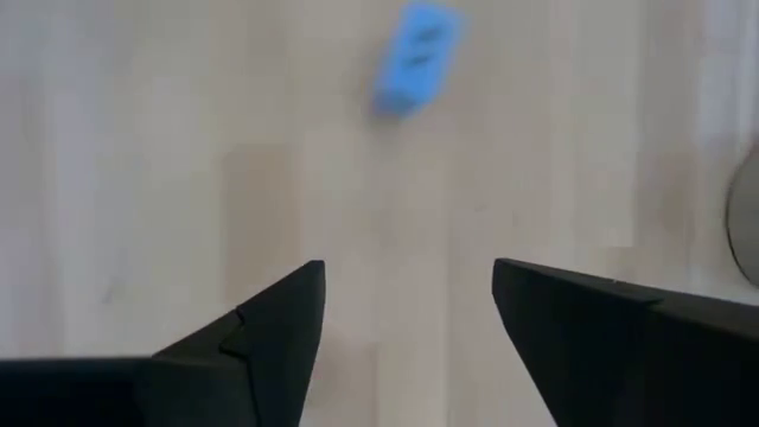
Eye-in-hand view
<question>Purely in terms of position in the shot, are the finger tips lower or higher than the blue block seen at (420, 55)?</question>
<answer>In the shot, the finger tips appear lower than the blue block seen at (420, 55).</answer>
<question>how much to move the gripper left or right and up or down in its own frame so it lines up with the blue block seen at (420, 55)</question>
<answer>It's 1 centimetre right and 6 centimetres up in the gripper's frame.</answer>
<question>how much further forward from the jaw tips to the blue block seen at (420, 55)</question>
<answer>Close to 11 centimetres.</answer>
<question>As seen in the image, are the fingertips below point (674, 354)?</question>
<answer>No.</answer>
